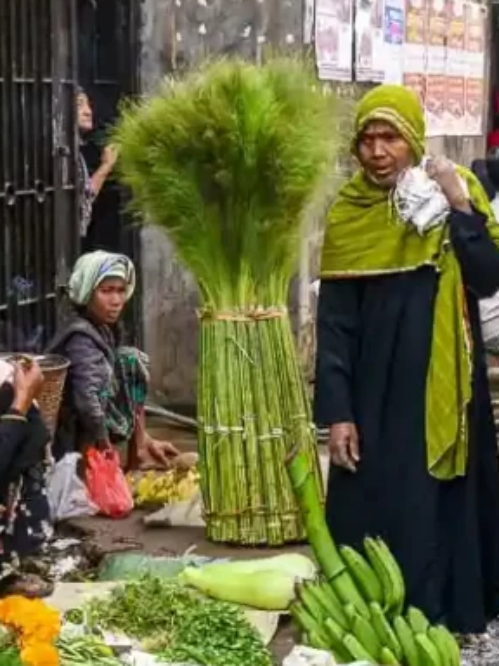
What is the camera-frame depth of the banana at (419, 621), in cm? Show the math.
Edge pixels: (409, 605), (425, 633)
Actual span parallel to the image plane ~ 9.1 cm
Span in pixels = sqrt((425 - 409)**2 + (633 - 605)**2) = 32 px
Focal length ~ 1590 px
Depth = focal length * actual span / span in pixels = 1590 * 9.1 / 32 = 452.2 cm
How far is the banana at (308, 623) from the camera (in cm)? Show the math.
Edge pixels: (298, 601), (317, 648)
Actual span parallel to the image plane ~ 14.7 cm
Span in pixels = sqrt((317 - 298)**2 + (648 - 601)**2) = 51 px
Depth = focal length * actual span / span in pixels = 1590 * 14.7 / 51 = 458.3 cm
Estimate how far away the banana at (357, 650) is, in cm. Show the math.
Edge pixels: (345, 634), (373, 663)
Actual span parallel to the image plane ~ 11.3 cm
Span in pixels = sqrt((373 - 345)**2 + (663 - 634)**2) = 40 px
Depth = focal length * actual span / span in pixels = 1590 * 11.3 / 40 = 449.2 cm
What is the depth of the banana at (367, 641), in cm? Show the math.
Edge pixels: (353, 619), (381, 654)
Actual span parallel to the image plane ~ 12.8 cm
Span in pixels = sqrt((381 - 353)**2 + (654 - 619)**2) = 45 px
Depth = focal length * actual span / span in pixels = 1590 * 12.8 / 45 = 452.3 cm
